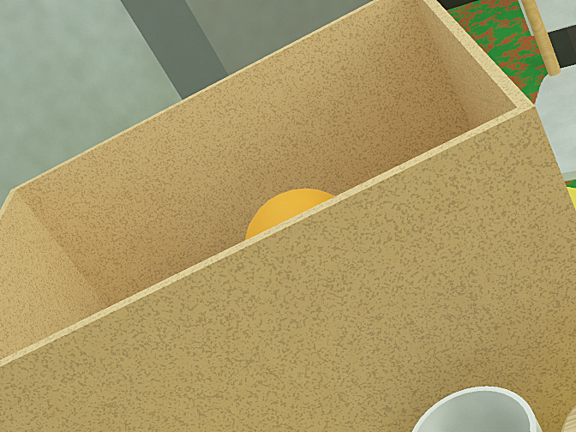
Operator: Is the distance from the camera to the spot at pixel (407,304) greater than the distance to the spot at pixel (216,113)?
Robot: No.
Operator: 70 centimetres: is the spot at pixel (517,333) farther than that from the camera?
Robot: No.
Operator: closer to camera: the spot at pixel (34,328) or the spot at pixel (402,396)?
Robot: The spot at pixel (402,396).
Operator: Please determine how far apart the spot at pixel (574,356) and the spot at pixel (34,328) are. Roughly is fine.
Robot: 41 centimetres.
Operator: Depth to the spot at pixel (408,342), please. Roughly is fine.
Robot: 48 centimetres.
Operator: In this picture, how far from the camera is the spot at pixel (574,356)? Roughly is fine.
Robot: 49 centimetres.
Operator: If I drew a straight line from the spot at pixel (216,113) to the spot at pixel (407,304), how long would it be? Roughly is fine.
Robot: 31 centimetres.
